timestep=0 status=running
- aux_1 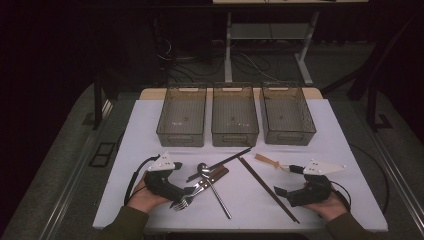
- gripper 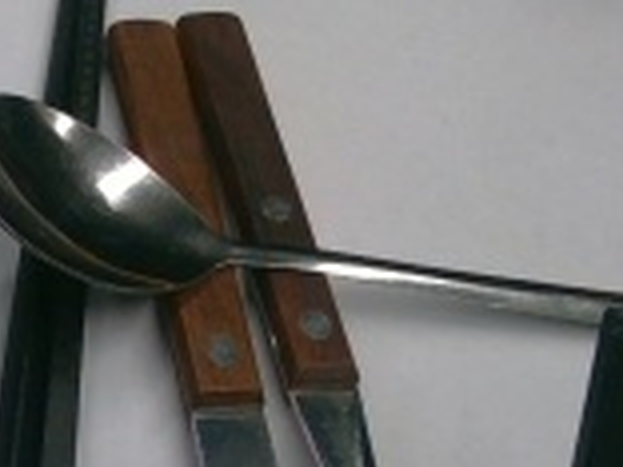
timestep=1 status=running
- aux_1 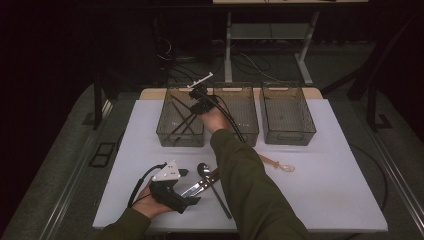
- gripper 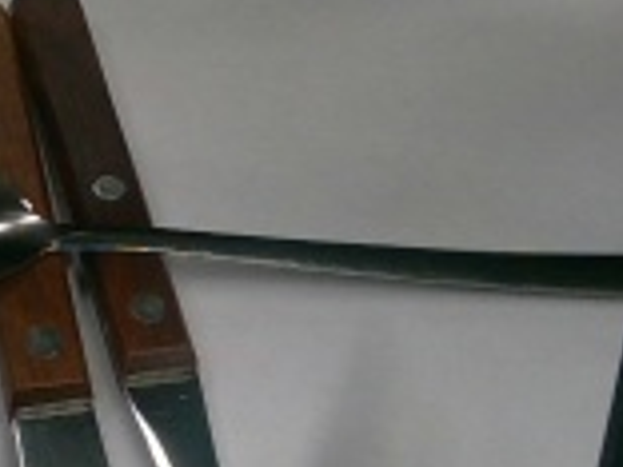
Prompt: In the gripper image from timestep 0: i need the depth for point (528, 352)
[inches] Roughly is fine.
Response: 7 inches

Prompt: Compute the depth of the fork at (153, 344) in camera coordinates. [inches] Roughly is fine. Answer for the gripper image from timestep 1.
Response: 5 inches

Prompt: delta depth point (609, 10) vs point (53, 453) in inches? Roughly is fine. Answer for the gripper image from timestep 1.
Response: 5 inches

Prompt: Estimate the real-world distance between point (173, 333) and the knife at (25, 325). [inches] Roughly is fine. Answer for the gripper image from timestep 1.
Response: 1 inch

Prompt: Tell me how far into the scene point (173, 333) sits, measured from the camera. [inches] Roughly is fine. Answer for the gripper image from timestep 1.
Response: 5 inches

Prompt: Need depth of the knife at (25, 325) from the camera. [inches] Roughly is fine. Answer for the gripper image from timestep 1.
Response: 5 inches

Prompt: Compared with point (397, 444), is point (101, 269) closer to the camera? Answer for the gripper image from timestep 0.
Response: Yes

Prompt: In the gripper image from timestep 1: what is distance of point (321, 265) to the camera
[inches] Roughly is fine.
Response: 7 inches

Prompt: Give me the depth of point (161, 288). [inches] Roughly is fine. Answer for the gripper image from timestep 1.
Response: 6 inches

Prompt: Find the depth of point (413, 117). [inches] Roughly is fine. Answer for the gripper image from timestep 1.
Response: 8 inches

